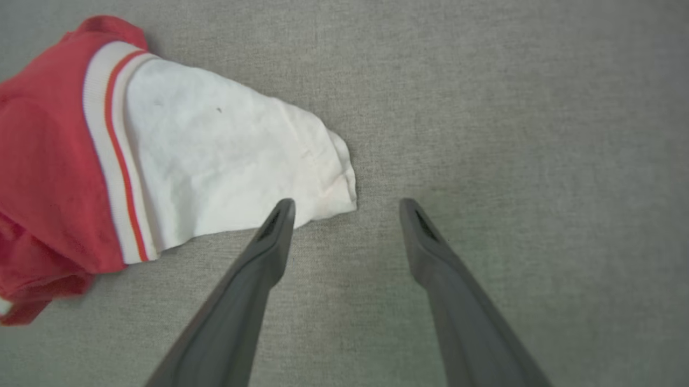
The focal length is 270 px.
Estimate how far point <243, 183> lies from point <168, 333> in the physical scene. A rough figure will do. Close to 10 cm.
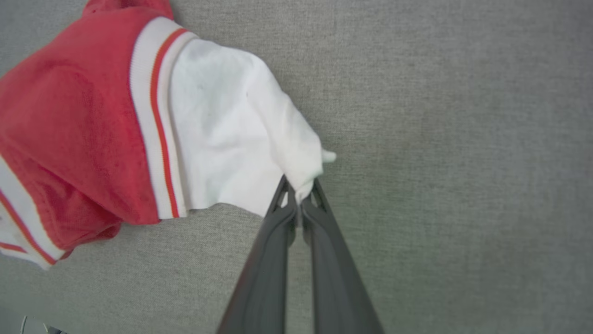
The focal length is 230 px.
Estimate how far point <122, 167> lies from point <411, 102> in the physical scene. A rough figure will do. Close to 17 cm.
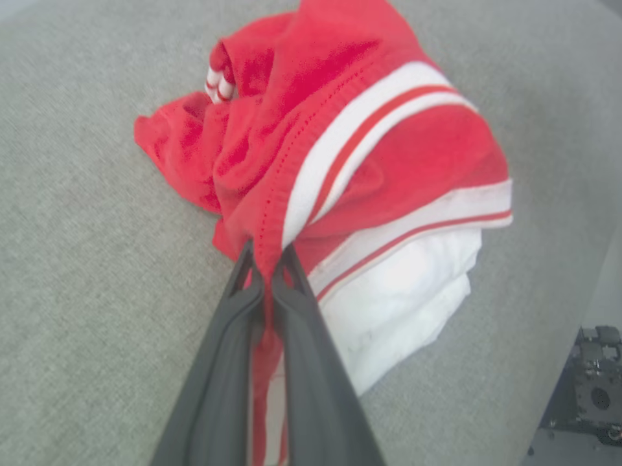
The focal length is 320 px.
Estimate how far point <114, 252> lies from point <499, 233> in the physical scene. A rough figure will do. Close to 23 cm.
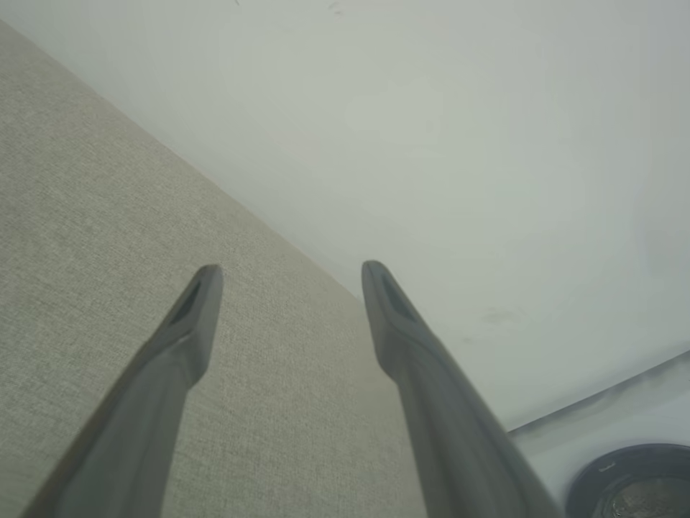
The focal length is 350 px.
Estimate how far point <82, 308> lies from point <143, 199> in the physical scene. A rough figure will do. Close to 13 cm.
